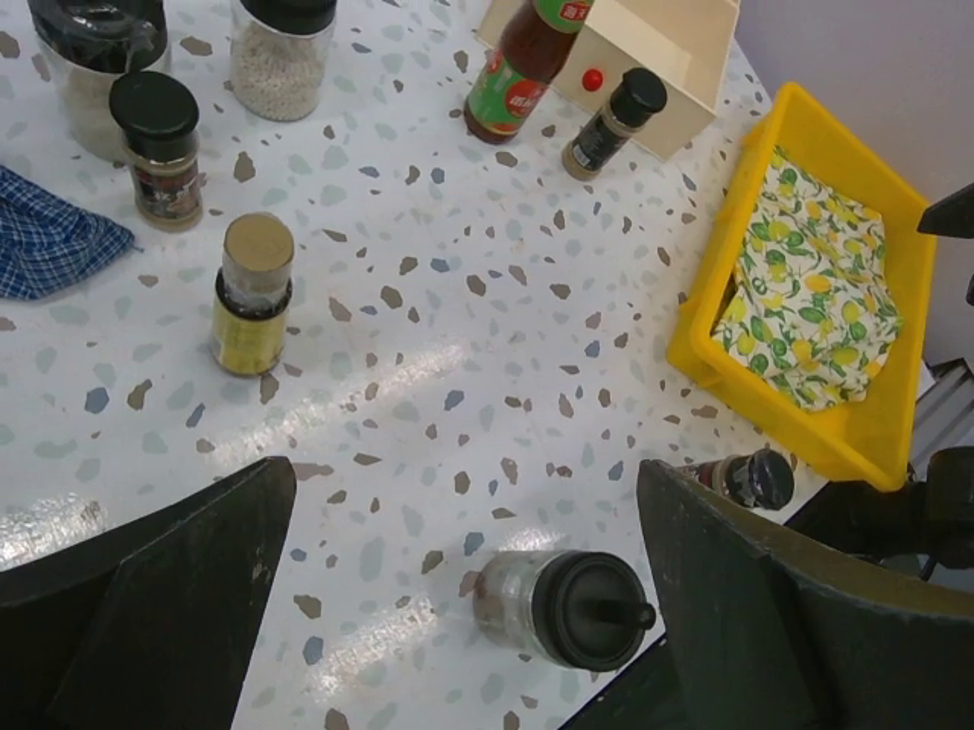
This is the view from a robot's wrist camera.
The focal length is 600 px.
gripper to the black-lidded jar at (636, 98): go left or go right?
right
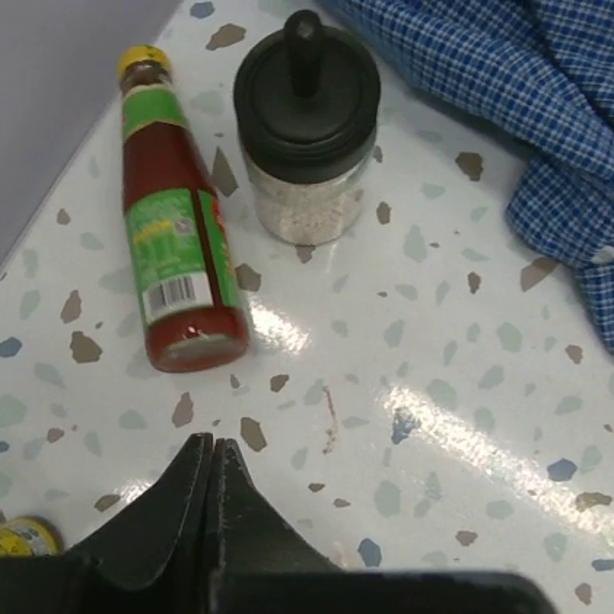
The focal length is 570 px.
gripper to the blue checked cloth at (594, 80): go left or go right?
right
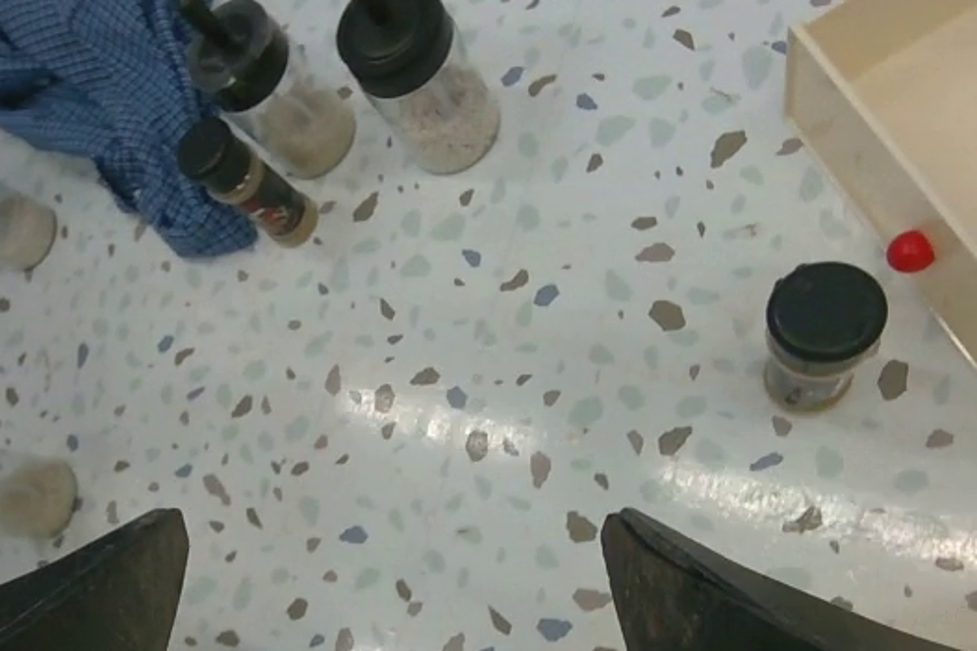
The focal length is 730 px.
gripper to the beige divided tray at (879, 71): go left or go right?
right
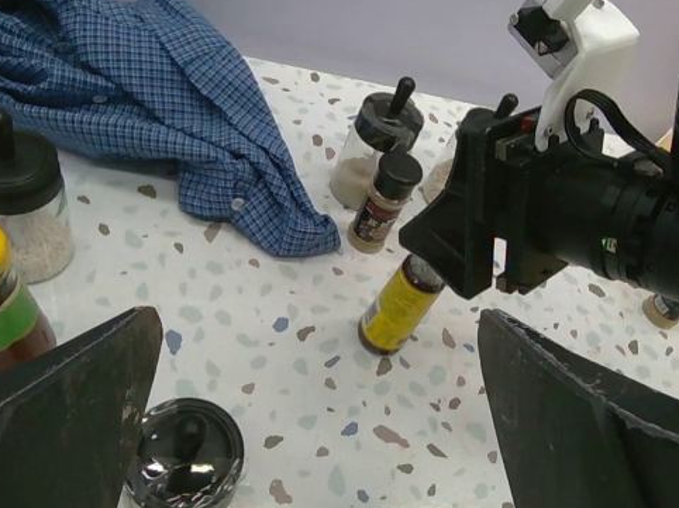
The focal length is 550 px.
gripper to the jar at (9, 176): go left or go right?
left
